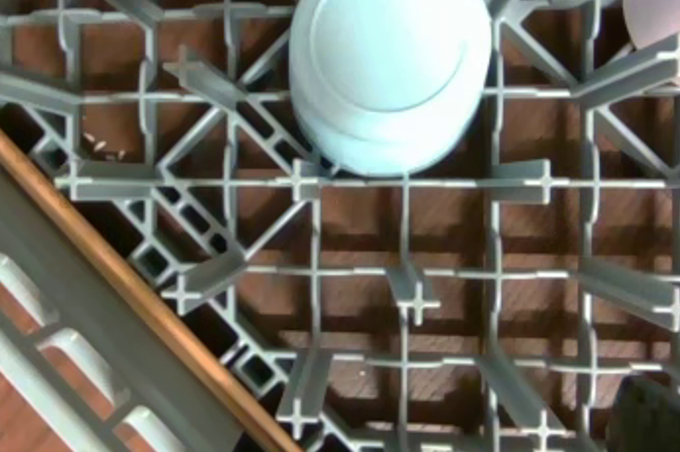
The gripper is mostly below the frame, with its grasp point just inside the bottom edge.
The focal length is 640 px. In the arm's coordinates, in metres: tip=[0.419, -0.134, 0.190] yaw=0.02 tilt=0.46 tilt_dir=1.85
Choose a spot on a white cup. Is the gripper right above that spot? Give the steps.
White cup: pixel (394, 20)
Spot straight below the gripper: (343, 286)
Gap right in the picture ≈ 0.020 m
Gap up in the picture ≈ 0.087 m
Picture right, in the arm's axes = (cos(yaw), sin(yaw)) = (cos(0.02), sin(0.02)) = (1.000, 0.020)
Picture up, in the arm's axes = (-sin(yaw), cos(yaw)) = (-0.020, 1.000)
Move = gap right × picture right + gap up × picture up = 0.020 × (1.000, 0.020) + 0.087 × (-0.020, 1.000) = (0.018, 0.087) m
Goal = tip + move = (0.419, -0.134) + (0.018, 0.087) = (0.437, -0.047) m
Distance to move = √(0.018² + 0.087²) = 0.089 m
Lined up (within 0.02 m)? 0.089 ≥ 0.02, so no
